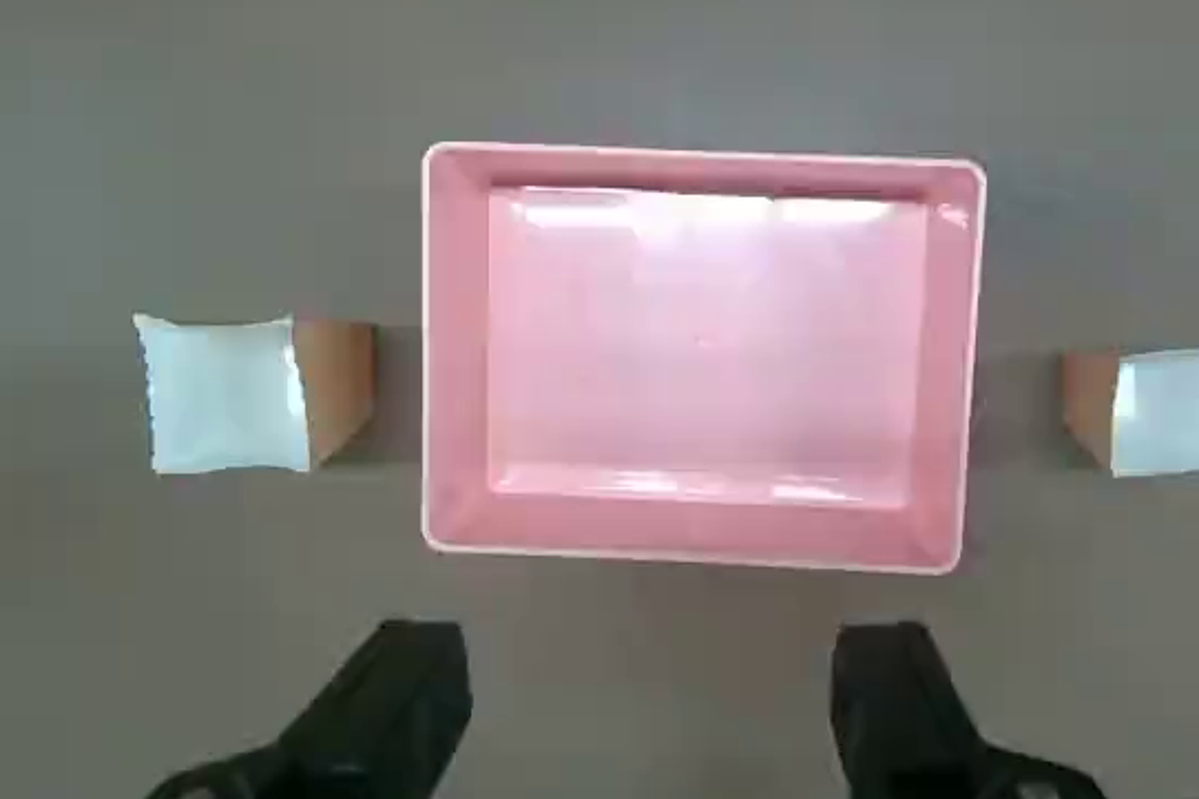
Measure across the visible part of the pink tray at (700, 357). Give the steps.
True size ≈ 32.1 cm
Edges: (426, 348), (972, 367)
Apparent size = √((972 − 426)² + (367 − 348)²) = 546 px
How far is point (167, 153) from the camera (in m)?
0.589
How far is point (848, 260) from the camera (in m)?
0.583
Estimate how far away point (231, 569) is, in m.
0.622
